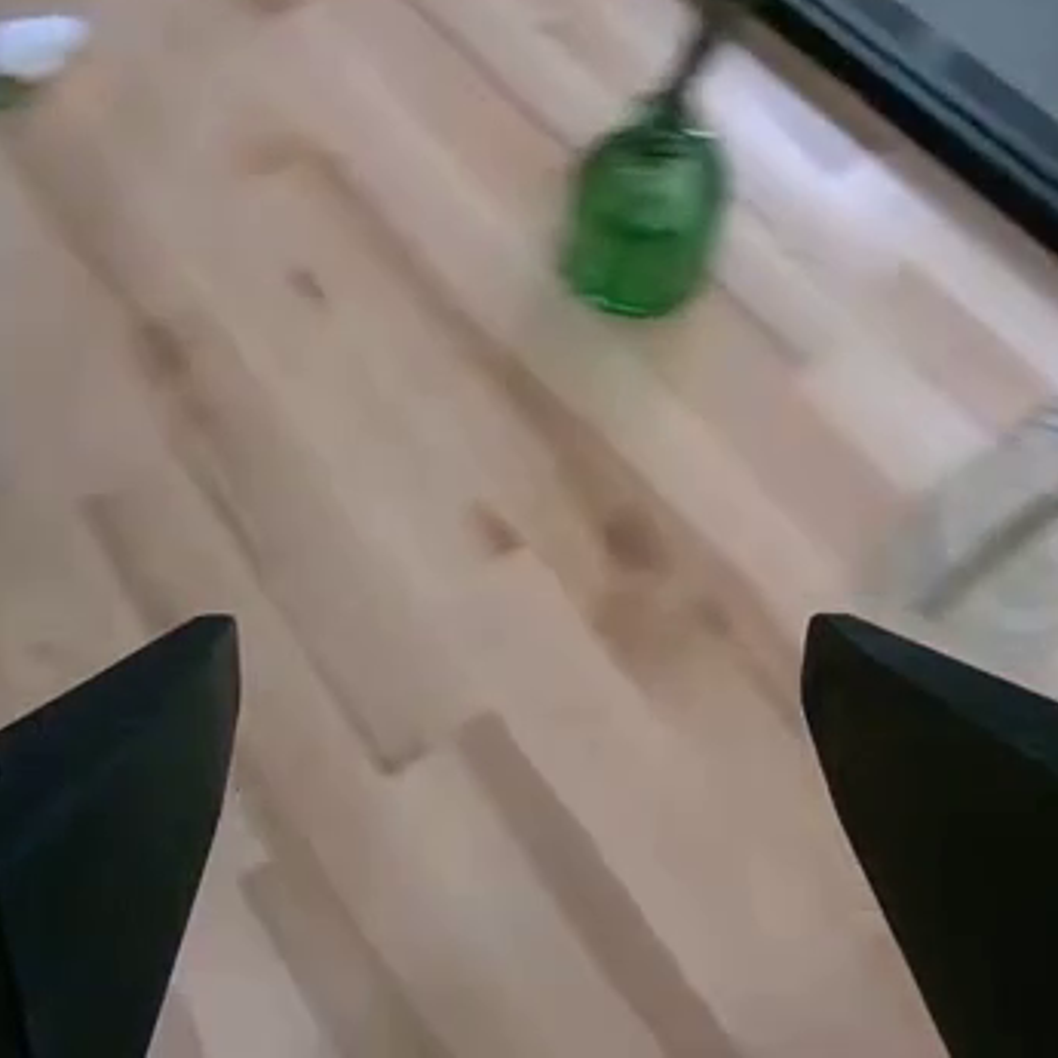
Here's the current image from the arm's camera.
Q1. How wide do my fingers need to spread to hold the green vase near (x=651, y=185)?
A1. About 0.060 m across.

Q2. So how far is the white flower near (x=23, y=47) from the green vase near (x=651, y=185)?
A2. Close to 0.318 m.

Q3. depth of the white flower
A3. Roughly 0.480 m.

